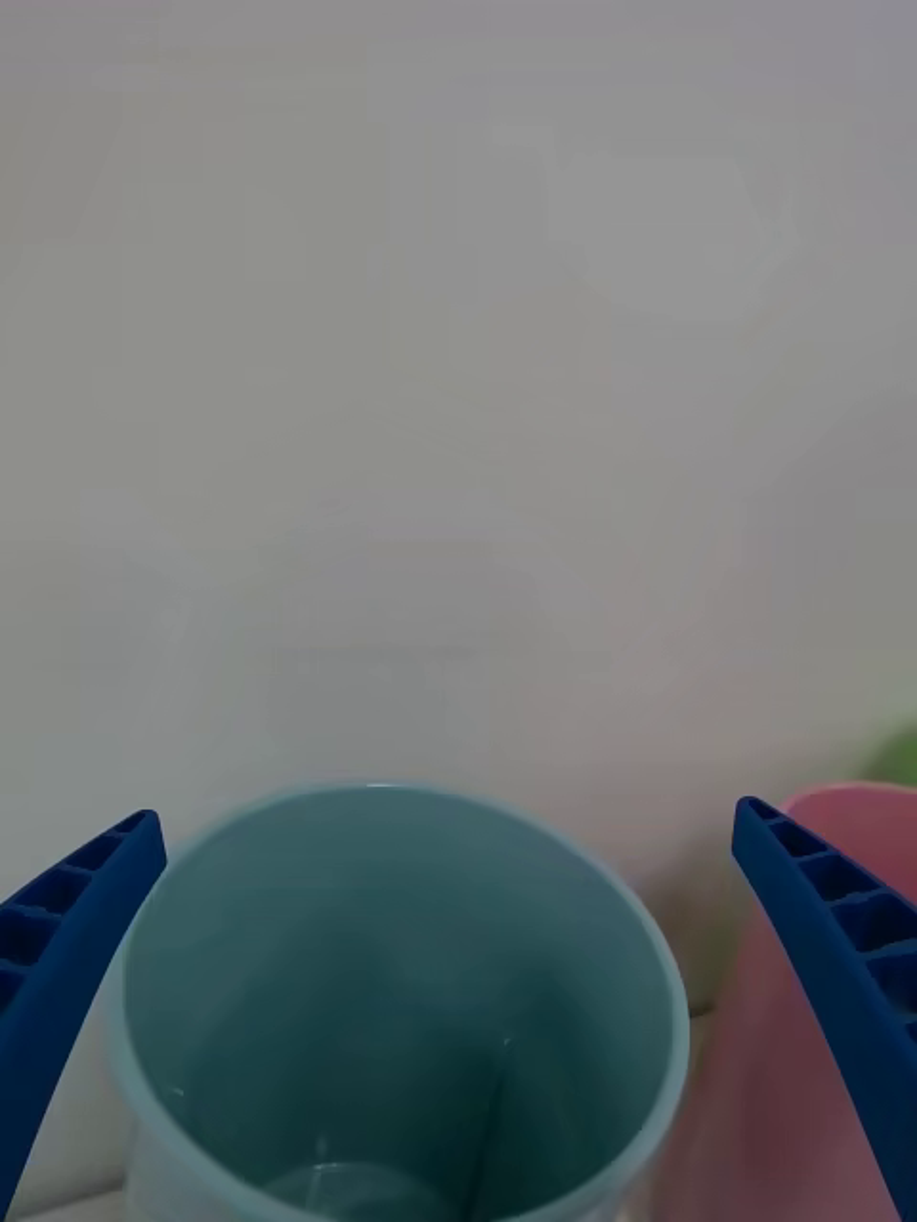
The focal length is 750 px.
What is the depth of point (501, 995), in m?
0.30
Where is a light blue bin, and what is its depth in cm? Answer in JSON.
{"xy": [354, 1003], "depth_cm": 32.1}
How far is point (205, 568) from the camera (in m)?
0.26
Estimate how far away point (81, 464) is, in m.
0.23
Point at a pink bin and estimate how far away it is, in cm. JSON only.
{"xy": [765, 1114], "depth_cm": 28.9}
